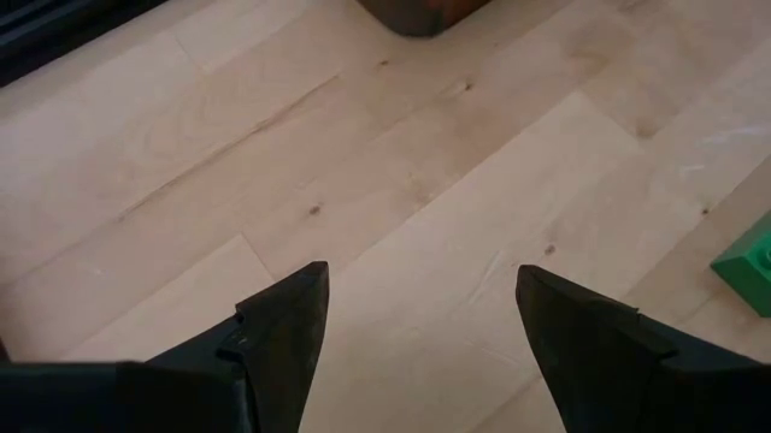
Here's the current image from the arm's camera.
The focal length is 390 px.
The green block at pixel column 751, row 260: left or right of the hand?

right

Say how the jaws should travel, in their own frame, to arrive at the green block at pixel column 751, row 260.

right: 15.2 cm, down: 2.0 cm, forward: 6.1 cm

